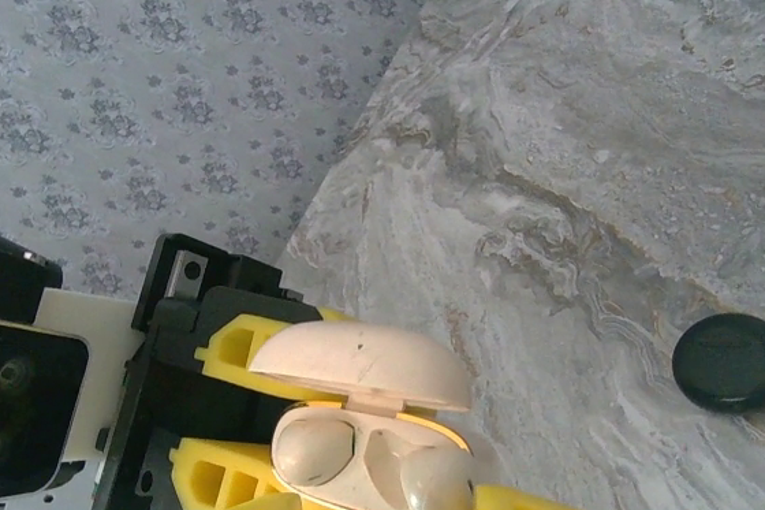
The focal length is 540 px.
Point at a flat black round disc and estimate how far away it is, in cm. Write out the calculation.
Position in the image: (734, 364)
Opposite edges: (732, 313), (732, 413)
Apparent span = 413 - 313 = 100 px
True span ≈ 4.7 cm
Depth = focal length * true span / apparent span = 540 * 4.7 / 100 = 25.4 cm
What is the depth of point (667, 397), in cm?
28.0
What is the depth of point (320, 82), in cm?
65.8
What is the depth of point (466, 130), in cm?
48.2
